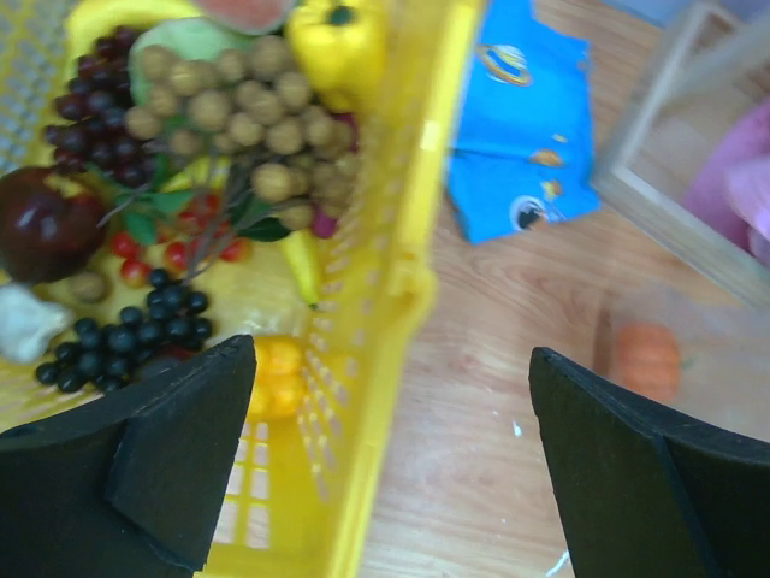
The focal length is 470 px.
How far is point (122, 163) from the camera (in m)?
0.343
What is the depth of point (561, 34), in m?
0.499
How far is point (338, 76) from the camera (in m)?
0.323
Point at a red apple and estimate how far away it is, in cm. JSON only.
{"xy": [52, 234], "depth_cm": 32.5}
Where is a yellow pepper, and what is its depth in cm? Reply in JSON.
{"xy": [338, 39], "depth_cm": 30.9}
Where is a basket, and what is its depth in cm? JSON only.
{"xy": [303, 481], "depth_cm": 26.3}
